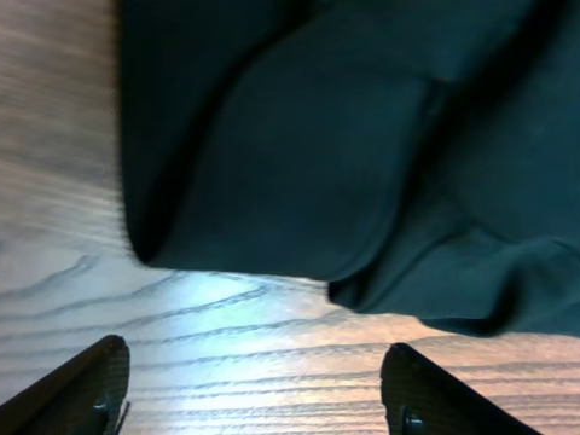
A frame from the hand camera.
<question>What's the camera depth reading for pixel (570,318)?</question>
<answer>about 161 mm</answer>
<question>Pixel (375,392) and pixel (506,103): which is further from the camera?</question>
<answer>pixel (375,392)</answer>
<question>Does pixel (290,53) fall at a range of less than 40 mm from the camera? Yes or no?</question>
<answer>no</answer>
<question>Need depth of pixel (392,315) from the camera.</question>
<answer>about 166 mm</answer>
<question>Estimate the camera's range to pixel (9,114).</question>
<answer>about 106 mm</answer>
